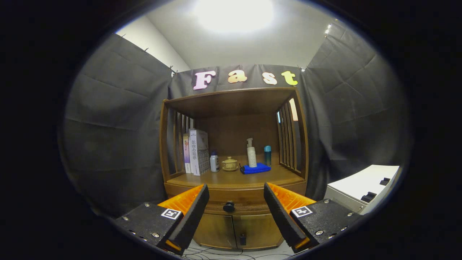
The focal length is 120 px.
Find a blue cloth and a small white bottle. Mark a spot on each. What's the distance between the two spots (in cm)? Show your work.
Blue cloth: pixel (262, 168), depth ≈ 55.0 cm
Small white bottle: pixel (214, 158), depth ≈ 59.9 cm
Gap in the image plane ≈ 24.7 cm
Depth gap = 59.9 - 55.0 = 4.9 cm
Total distance = sqrt(gap in the image plane^2 + depth gap^2) = sqrt(24.7^2 + 4.9^2) = 25.2 cm
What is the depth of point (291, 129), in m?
0.46
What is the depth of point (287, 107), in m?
0.52
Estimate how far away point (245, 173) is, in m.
0.53
